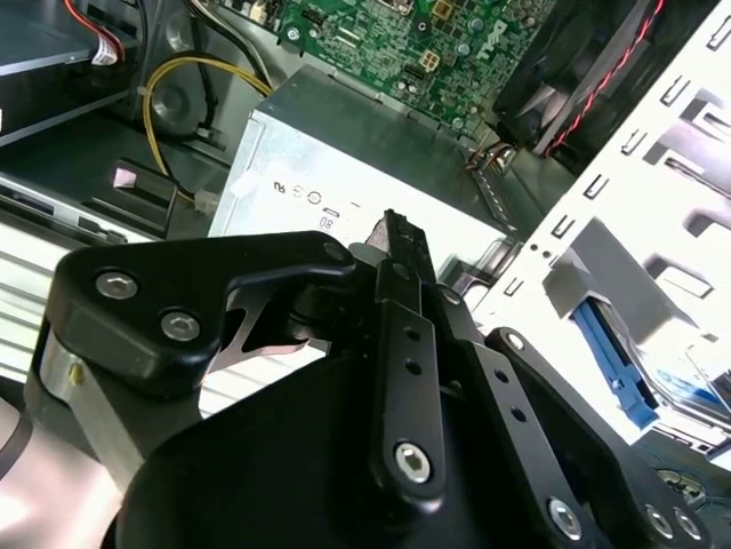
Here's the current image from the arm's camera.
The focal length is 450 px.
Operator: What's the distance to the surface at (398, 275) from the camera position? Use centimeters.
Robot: 12.3 centimeters
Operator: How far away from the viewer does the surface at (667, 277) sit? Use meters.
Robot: 0.394 meters
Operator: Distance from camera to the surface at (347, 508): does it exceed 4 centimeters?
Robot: yes
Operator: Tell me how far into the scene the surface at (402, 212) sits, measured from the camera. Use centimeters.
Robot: 21.8 centimeters
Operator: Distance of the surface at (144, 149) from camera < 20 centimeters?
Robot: no
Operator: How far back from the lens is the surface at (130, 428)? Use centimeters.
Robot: 6.7 centimeters
